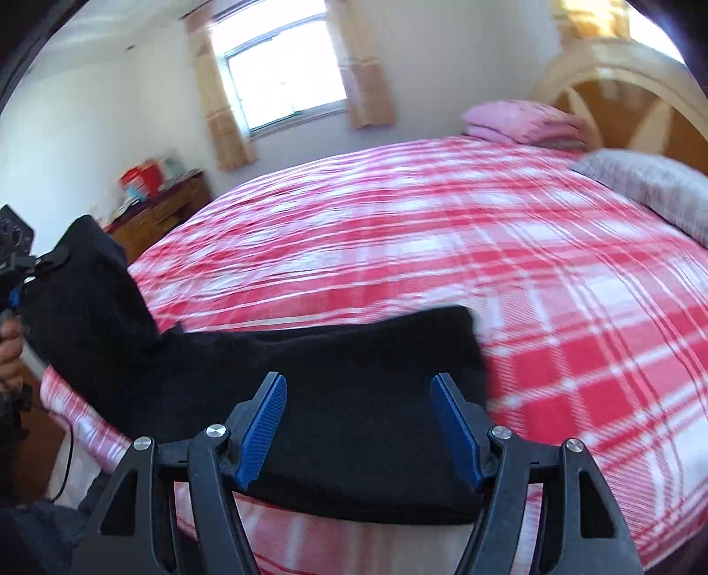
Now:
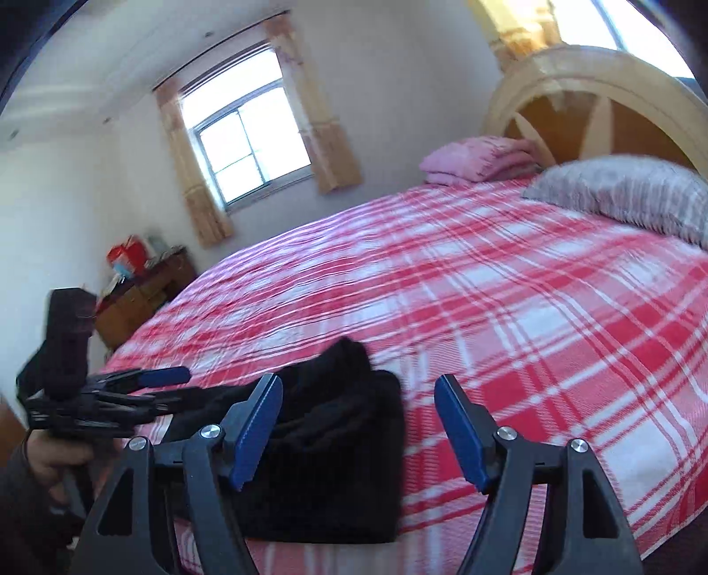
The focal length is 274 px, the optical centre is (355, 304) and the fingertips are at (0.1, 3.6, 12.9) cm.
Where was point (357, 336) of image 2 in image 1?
[406, 268]
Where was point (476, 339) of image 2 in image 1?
[548, 293]
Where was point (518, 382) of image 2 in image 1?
[597, 348]
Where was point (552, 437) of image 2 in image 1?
[635, 411]
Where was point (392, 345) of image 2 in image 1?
[452, 283]
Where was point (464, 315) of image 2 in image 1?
[531, 266]
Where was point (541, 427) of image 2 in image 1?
[624, 400]
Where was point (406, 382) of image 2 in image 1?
[478, 324]
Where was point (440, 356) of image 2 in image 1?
[512, 303]
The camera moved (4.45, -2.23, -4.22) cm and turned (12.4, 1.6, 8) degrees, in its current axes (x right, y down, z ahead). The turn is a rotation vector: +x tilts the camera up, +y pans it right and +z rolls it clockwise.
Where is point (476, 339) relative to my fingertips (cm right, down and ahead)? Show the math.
Match in image 1: (548, 293)
Lens distortion: too large to triangulate
Depth ~ 23.1 cm
Right of the camera ~ 11.0 cm
Down from the camera ~ 3.2 cm
Offset = (right, down, depth) - fingertips = (11.0, 3.2, 23.1) - (0.1, 3.6, 12.9) = (10.9, -0.4, 10.2) cm
Between the fingers? no
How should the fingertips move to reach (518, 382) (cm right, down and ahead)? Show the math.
Match in image 1: (597, 348)
Lens distortion: too large to triangulate
Depth ~ 16.5 cm
Right of the camera ~ 11.7 cm
Down from the camera ~ 5.6 cm
Offset = (right, down, depth) - fingertips = (11.7, 5.6, 16.5) - (0.1, 3.6, 12.9) = (11.6, 2.0, 3.6) cm
Between the fingers? no
